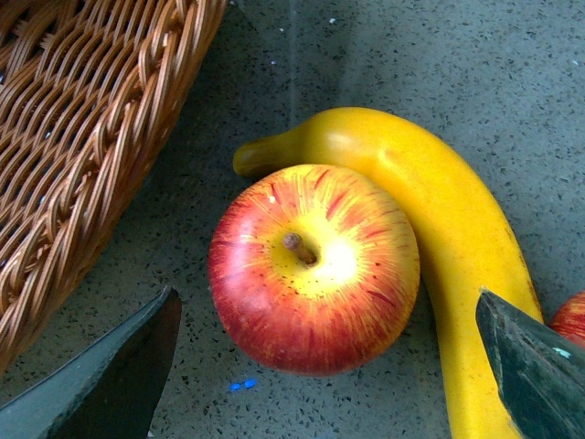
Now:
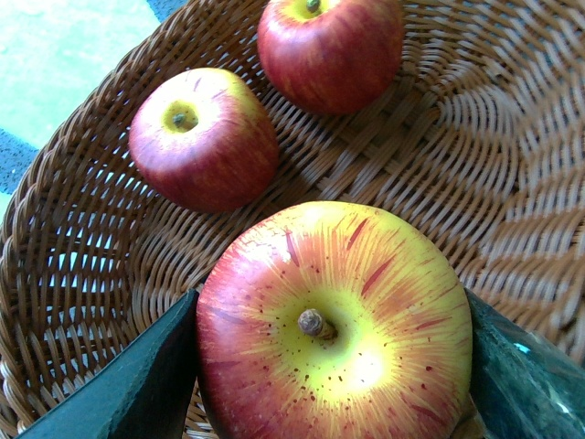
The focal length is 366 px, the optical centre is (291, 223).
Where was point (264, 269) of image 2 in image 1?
moved
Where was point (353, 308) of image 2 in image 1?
moved
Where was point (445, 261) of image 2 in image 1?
moved
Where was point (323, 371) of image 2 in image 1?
moved
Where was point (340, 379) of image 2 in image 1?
moved
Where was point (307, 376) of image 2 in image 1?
moved
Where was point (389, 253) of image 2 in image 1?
moved
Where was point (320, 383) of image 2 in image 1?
moved
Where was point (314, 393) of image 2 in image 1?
moved
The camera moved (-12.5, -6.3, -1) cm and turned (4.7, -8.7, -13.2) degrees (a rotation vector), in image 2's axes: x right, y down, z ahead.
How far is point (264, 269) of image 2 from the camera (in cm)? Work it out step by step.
Match in image 1: it moved, so can't triangulate
Depth by eye: about 8.2 cm
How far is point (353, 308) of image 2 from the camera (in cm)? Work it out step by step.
Match in image 1: it moved, so can't triangulate
Depth by eye: about 7.9 cm
